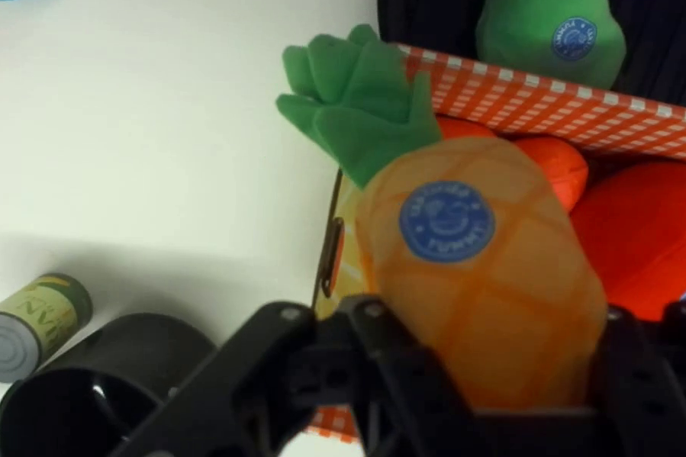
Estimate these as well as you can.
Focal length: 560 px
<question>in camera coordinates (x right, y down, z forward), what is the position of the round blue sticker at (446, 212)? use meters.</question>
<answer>(0.025, 0.000, 0.131)</answer>
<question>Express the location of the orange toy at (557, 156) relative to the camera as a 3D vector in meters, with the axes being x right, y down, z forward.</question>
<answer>(0.108, -0.028, 0.279)</answer>
